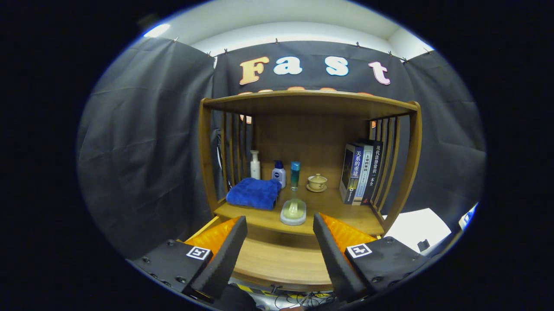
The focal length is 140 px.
Of the point at (317,79) and the point at (348,136), the one sitting further away is the point at (317,79).
Subtracting the depth of the point at (245,248) from that of the point at (177,143) gives 0.467 meters.
The camera is separated from the point at (234,131) by 0.528 meters.
